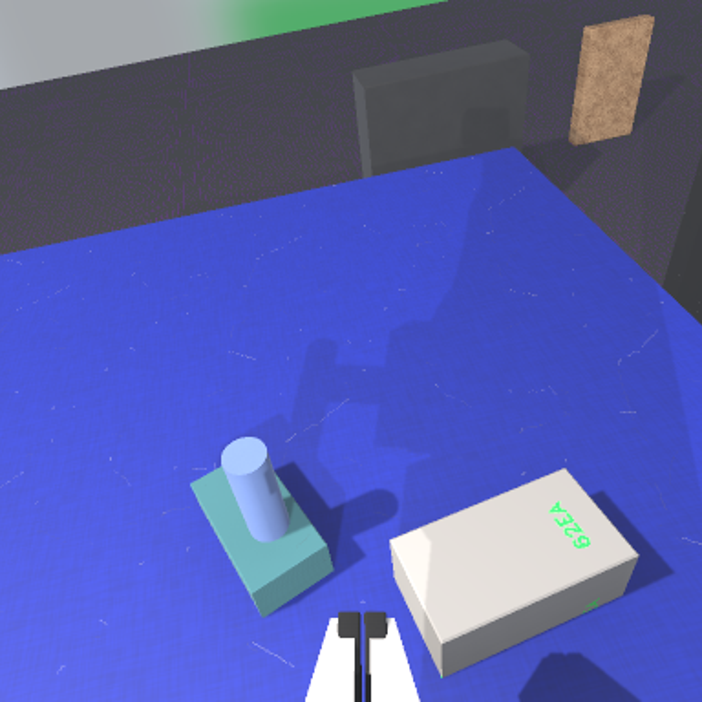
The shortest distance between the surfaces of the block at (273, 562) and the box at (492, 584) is 28mm.
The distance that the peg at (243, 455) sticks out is 49mm.
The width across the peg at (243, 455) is 19mm.
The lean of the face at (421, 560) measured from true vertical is 90 deg.
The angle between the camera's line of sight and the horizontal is 42 deg.
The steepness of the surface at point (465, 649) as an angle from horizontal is 90 deg.
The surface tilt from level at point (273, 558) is 0 deg.
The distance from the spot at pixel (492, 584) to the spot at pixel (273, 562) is 90mm.
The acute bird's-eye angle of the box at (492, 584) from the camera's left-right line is 21 deg.
